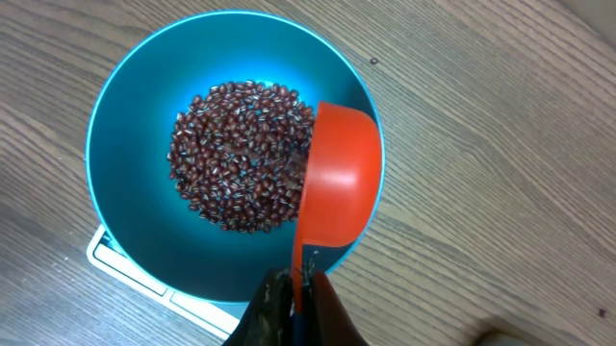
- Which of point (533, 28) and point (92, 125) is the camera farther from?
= point (533, 28)
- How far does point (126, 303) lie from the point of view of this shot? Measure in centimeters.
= 27.2
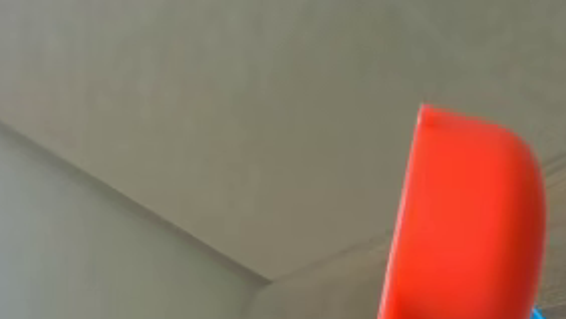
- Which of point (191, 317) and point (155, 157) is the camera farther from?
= point (191, 317)
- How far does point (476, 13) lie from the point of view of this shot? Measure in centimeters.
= 48.8
